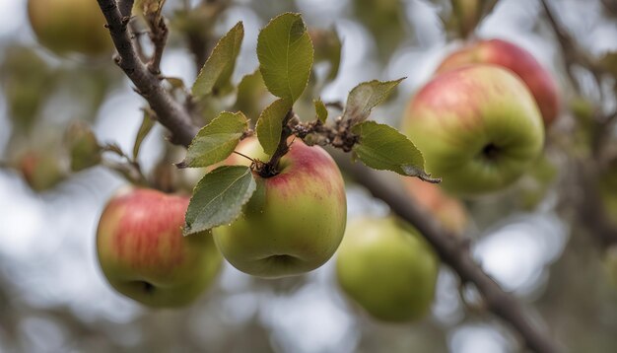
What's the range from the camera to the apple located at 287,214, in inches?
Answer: 22.2 inches.
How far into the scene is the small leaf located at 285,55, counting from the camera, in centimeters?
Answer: 56.4 centimeters.
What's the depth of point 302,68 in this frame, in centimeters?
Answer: 56.5 centimeters.
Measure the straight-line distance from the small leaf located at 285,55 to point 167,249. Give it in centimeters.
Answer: 16.0 centimeters.
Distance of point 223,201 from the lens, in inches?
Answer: 21.4 inches.
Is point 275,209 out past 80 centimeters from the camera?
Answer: No.
